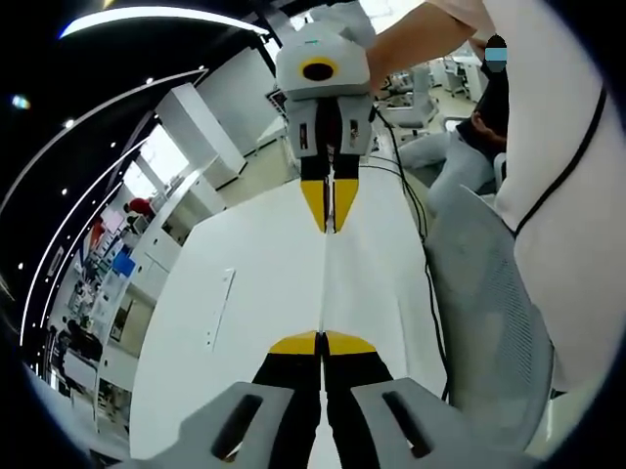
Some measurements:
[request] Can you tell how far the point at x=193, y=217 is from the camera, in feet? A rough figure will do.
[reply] about 10 feet
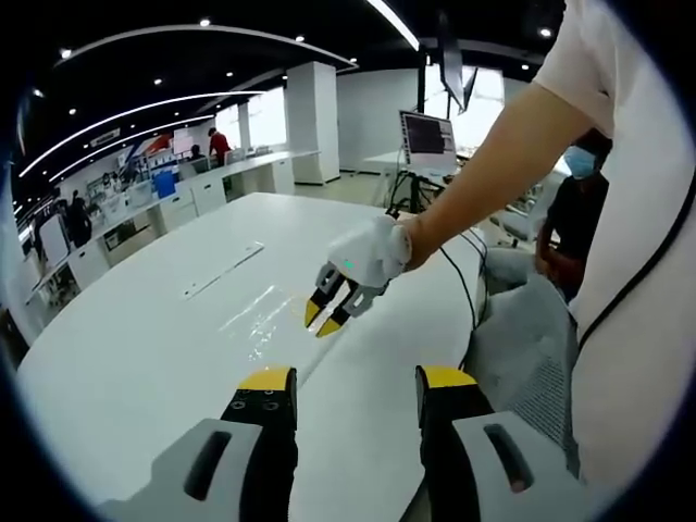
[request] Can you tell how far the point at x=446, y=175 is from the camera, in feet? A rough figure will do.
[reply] about 2 feet
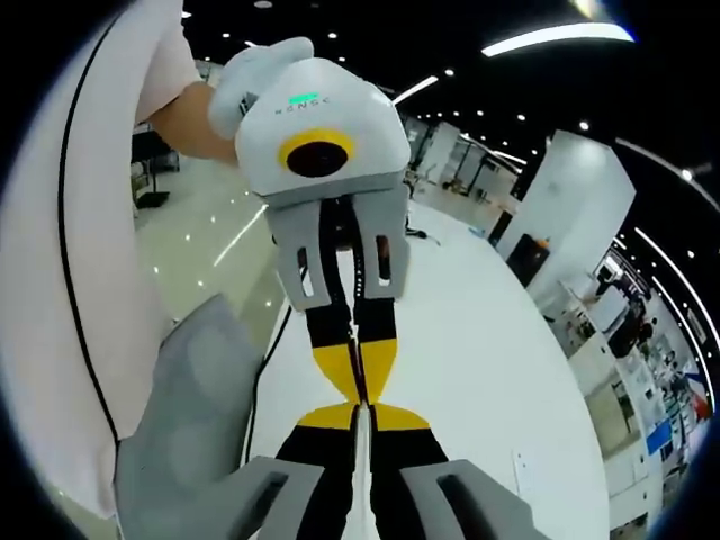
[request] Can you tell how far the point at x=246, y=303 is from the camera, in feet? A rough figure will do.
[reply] about 5 feet
